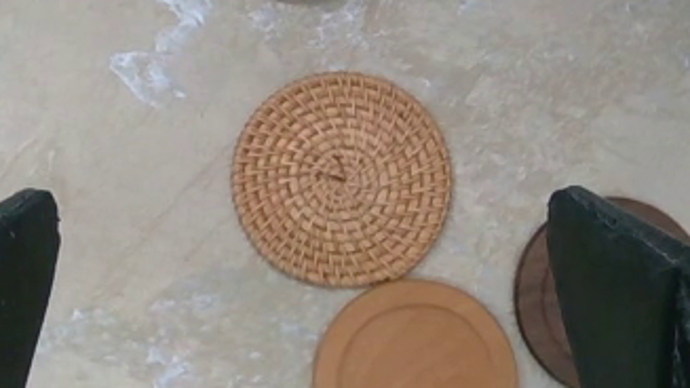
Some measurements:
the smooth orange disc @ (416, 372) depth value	14.4 inches
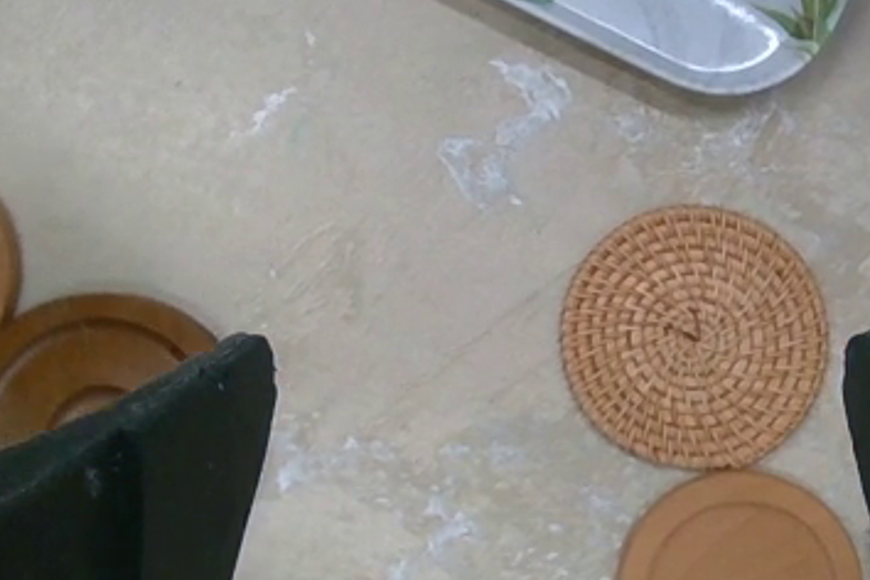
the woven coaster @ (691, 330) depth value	14.1 inches
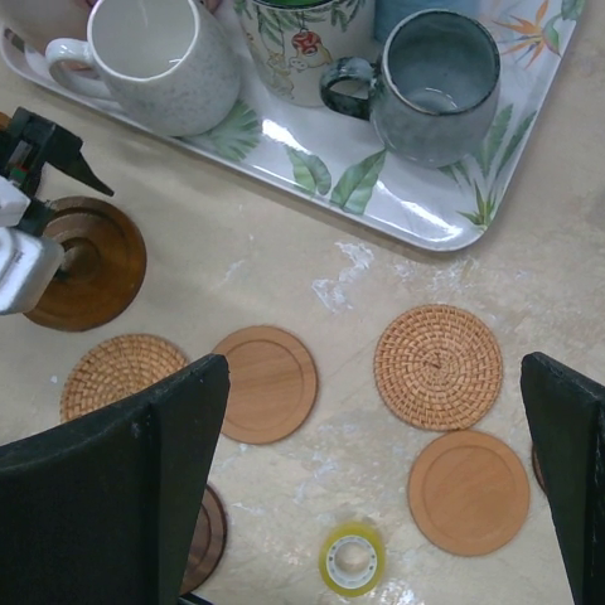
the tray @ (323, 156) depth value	16.2 inches
